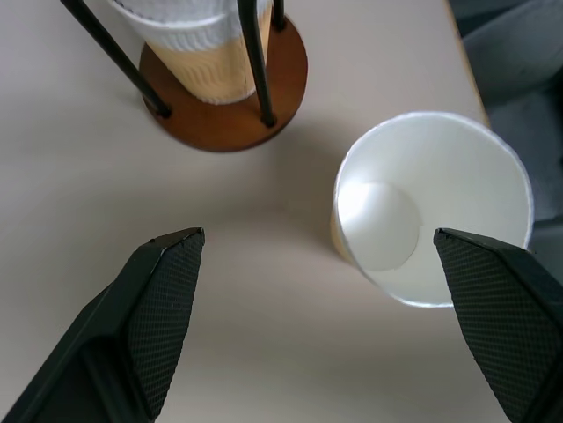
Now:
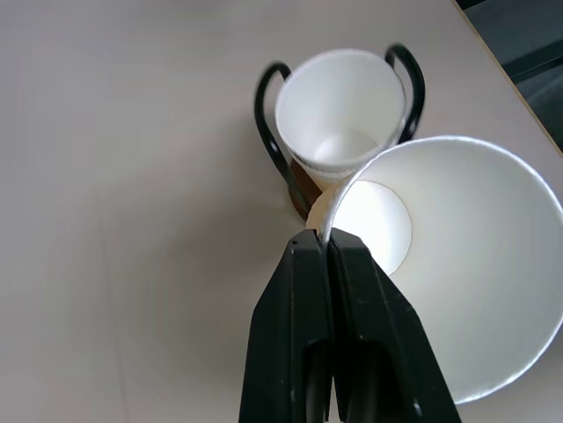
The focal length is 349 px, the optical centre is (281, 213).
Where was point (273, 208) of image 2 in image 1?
[120, 100]
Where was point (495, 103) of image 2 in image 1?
[420, 19]
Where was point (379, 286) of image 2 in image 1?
on the gripper
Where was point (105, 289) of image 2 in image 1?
out of view
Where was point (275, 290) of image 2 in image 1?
on the gripper
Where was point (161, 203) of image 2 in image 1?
out of view
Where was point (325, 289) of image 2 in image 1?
on the gripper
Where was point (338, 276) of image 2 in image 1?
on the gripper
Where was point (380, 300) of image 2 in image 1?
on the gripper
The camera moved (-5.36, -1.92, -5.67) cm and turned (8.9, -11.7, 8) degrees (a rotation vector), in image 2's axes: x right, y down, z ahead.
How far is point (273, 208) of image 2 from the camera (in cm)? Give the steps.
Match in image 1: (120, 100)
Lens distortion: small
Without the rotation = (120, 100) rotated by (-8.9, 11.7, -8) degrees = (195, 179)
Disparity in x = 195 - 273 = -78 px
Pixels from centre = 195 - 281 = -86 px
Depth = (focal length × move right - pixels from centre × move ahead) / disparity = (349 × (-5.36) - (-86) × (-5.67)) / (-78) = (-1870.64 - 487.62) / (-78) = -2358.26 / (-78) = 30.2 cm
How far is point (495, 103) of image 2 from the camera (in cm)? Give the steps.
Match in image 1: (420, 19)
Lens distortion: small
Without the rotation = (420, 19) rotated by (-8.9, 11.7, -8) degrees = (469, 48)
Disparity in y = 48 - 103 = -55 px
Pixels from centre = 48 - 213 = -165 px
Depth = (focal length × move down - pixels from centre × move ahead) / disparity = (349 × (-1.92) - (-165) × (-5.67)) / (-55) = (-670.08 - 935.55) / (-55) = -1605.63 / (-55) = 29.2 cm
